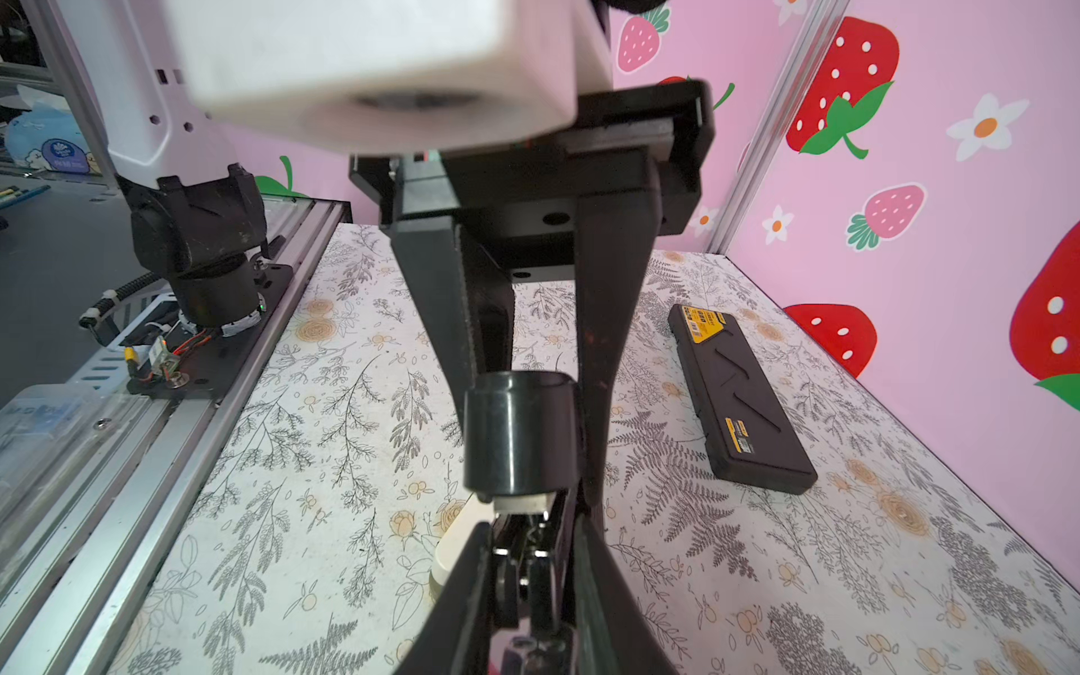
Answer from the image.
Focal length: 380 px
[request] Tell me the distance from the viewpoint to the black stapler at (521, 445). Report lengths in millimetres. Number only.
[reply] 82
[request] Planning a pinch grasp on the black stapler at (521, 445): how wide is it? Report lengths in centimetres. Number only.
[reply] 2.7
